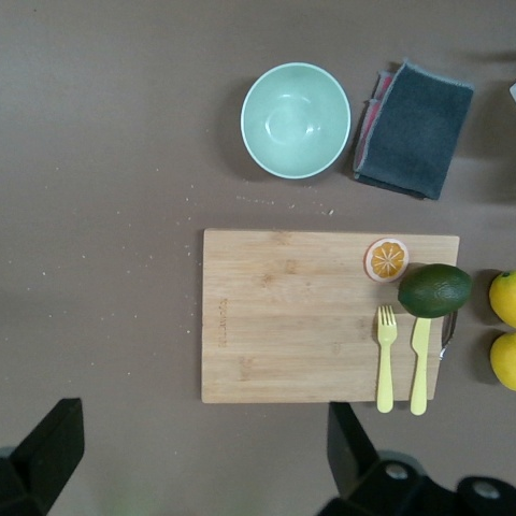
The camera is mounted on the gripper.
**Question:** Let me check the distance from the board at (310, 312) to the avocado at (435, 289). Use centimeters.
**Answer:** 15.3

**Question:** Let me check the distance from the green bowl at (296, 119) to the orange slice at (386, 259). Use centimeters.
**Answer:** 20.8

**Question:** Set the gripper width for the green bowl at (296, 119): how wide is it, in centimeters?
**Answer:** 12.1

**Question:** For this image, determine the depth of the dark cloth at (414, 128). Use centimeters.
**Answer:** 49.5

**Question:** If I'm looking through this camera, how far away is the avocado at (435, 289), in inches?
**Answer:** 19.0

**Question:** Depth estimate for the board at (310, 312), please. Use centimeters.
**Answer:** 54.2

